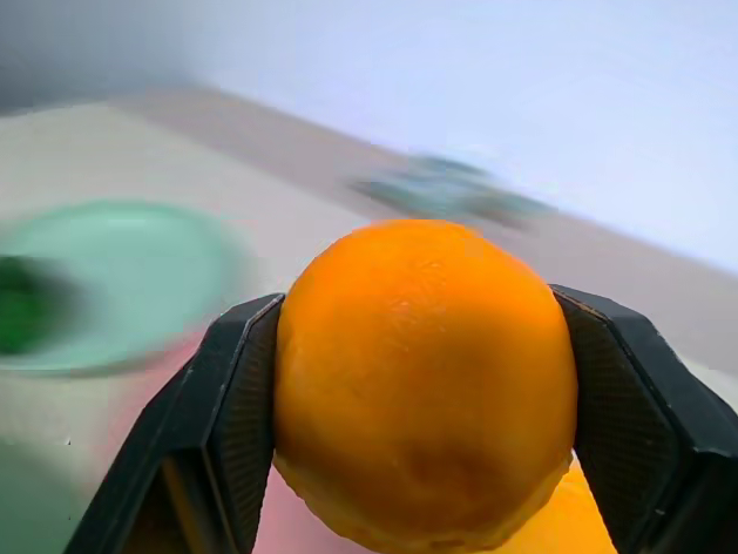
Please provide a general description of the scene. A dark gripper holds a round orange object in the foreground, above a light-coloured surface. A pale green plate with a green item on it is visible to the left, and a blurred bluish-green object lies farther back. A plain, pale wall stands behind the surface.
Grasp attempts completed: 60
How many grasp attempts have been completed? A total of 60 grasp attempts have been completed.
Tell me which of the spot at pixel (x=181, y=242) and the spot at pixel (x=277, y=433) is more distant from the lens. the spot at pixel (x=181, y=242)
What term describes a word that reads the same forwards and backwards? Such a word is called a palindrome.
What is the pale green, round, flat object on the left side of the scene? It appears to be a plate.
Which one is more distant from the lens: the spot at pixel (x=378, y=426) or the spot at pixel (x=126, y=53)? the spot at pixel (x=126, y=53)
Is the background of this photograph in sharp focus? No, the background is noticeably blurred.
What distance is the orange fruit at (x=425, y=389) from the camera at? 70 mm
